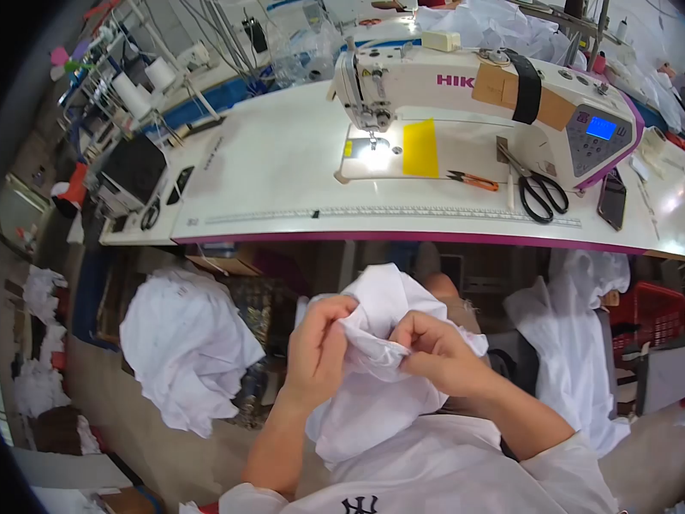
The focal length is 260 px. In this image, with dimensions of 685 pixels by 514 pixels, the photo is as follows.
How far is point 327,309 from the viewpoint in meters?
0.282

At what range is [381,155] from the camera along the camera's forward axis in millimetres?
515

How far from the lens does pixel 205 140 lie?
74.0 cm

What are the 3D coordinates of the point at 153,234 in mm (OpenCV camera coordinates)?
(-590, -74, 659)

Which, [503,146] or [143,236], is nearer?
[503,146]

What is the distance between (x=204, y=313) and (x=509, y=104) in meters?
0.905

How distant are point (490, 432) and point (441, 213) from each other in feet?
1.394

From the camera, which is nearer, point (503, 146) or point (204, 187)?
point (503, 146)

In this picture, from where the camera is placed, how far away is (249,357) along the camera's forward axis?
72.6cm

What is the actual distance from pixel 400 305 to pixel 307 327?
12.2 centimetres

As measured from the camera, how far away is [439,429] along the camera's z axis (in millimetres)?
344

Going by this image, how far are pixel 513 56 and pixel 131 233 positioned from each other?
1.130 metres

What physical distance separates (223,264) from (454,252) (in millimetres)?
877

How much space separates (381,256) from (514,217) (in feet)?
2.640

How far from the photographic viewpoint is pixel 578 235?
346 mm

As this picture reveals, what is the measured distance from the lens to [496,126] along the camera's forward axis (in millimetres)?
469

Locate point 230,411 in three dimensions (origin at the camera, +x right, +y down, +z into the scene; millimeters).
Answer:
(-360, 468, 659)

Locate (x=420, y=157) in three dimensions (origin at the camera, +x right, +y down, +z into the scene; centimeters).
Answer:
(15.4, -20.4, 48.9)

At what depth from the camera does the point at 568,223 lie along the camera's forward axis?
0.359 meters

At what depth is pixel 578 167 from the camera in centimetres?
32.4
